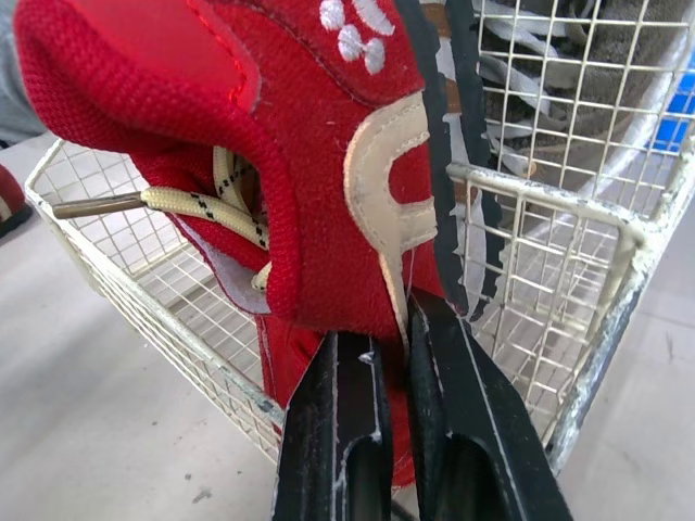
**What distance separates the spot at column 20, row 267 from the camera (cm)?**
32.9 centimeters

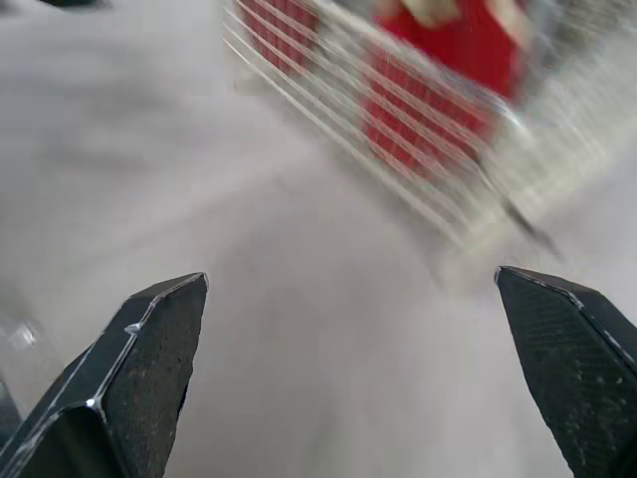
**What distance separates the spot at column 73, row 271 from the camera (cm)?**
20.0 centimeters

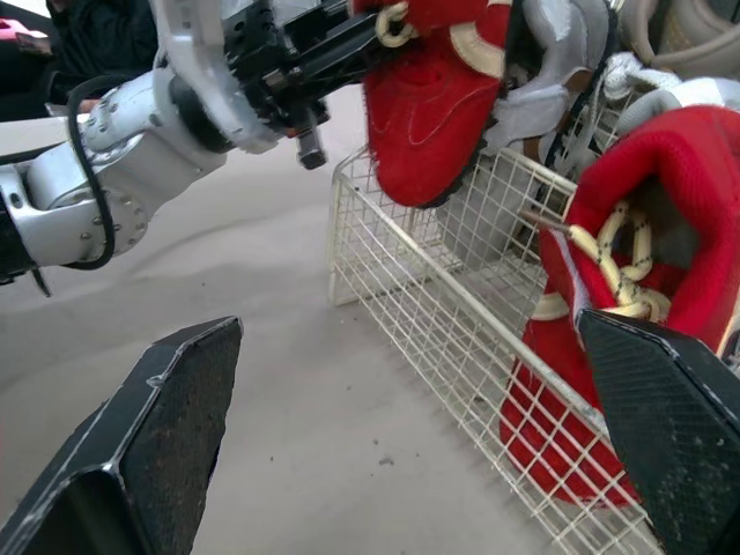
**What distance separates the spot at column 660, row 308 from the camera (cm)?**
14.1 centimeters

